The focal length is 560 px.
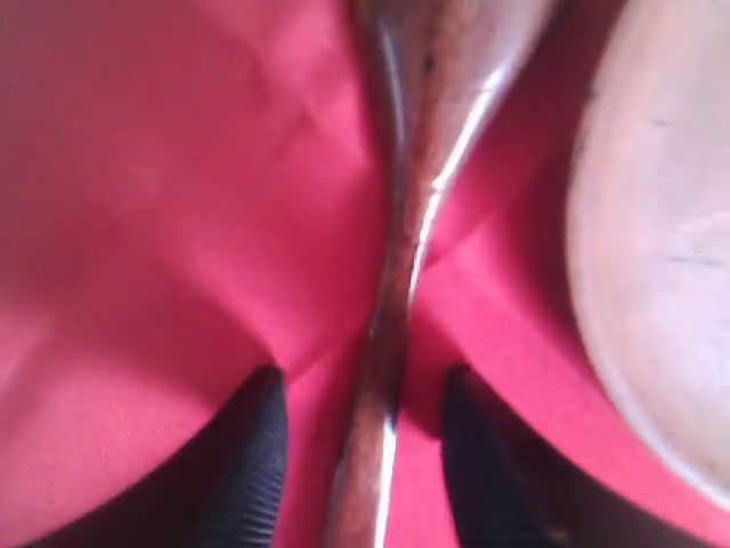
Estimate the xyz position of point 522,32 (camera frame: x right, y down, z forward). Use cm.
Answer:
(2.5, -3.5, 9.0)

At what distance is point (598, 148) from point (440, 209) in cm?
2.9

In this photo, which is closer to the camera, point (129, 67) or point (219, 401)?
point (129, 67)

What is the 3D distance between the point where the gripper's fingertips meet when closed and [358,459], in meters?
0.01

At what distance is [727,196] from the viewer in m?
0.10

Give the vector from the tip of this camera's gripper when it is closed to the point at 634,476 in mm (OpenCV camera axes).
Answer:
(58, 16, 5)

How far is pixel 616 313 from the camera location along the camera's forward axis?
10.6 centimetres

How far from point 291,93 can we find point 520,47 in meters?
0.04

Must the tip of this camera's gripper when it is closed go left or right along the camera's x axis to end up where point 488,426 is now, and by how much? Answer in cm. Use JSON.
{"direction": "right", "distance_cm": 1.9}

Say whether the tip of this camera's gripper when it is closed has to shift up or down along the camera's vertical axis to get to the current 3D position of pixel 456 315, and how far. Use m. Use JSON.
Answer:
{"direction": "up", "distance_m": 0.021}

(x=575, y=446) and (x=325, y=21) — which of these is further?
(x=575, y=446)

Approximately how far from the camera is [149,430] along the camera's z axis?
4.90 inches

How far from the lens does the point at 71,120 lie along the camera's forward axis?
0.342ft

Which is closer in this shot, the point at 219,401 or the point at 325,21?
the point at 325,21

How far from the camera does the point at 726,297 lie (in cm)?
10.7

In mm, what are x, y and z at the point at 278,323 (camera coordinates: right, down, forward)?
(-17, 15, 116)

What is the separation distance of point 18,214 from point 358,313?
6.9 cm

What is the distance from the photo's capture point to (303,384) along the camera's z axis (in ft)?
0.39

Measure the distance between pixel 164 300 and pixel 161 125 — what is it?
3.5 cm

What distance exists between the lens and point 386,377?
11.6 cm

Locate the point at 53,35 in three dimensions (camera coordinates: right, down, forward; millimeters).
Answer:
(-55, -38, 100)

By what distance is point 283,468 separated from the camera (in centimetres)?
10.3

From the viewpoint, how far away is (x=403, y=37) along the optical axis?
91mm

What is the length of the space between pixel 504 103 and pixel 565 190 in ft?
0.07
